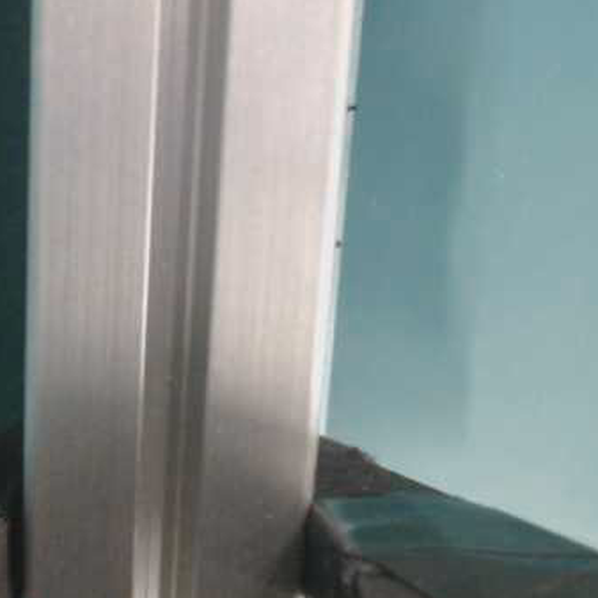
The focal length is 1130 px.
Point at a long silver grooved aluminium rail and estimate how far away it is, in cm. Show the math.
Pixel: (194, 80)
Edge pixels: (29, 364), (322, 370)
Apparent size = sqrt((322 - 29)^2 + (370 - 364)^2) = 293 px
Actual size: about 2.8 cm
Depth = focal length * actual size / apparent size = 1130 * 2.8 / 293 = 10.8 cm
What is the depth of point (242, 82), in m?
0.10
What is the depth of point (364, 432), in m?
0.15
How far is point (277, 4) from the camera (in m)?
0.10
